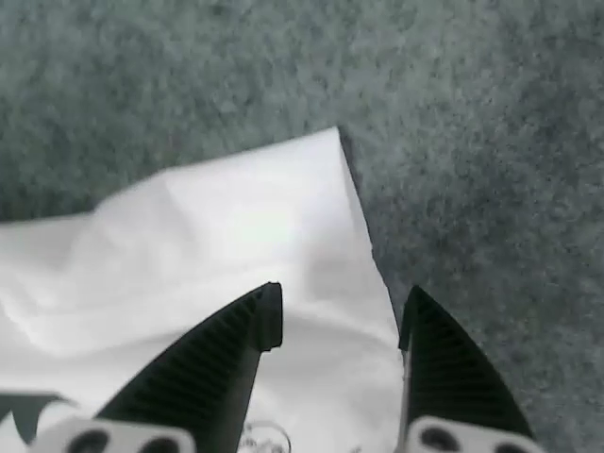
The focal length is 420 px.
Between the spot at pixel (349, 122) and the spot at pixel (247, 337), the one more in the foreground is the spot at pixel (247, 337).
Looking at the spot at pixel (533, 344) and the spot at pixel (226, 52), what sits nearer the lens is the spot at pixel (226, 52).
The straight-line distance between the spot at pixel (546, 270) and the spot at pixel (533, 344) is 32mm.
Between the spot at pixel (59, 267) and the spot at pixel (226, 52), the distance is 96mm.
The depth at the spot at pixel (546, 270) is 166mm.
Relative to the camera, the spot at pixel (59, 267) sits at a depth of 153mm.
